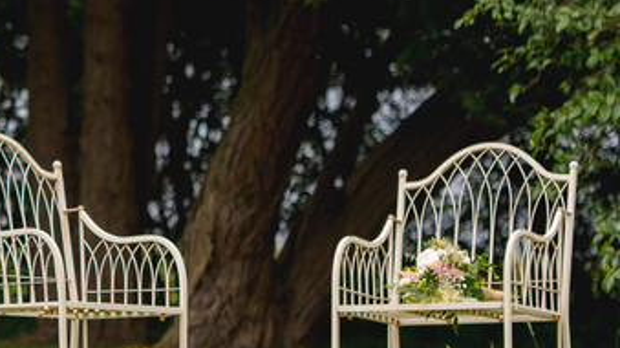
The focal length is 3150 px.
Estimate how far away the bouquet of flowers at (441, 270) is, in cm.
1316.4
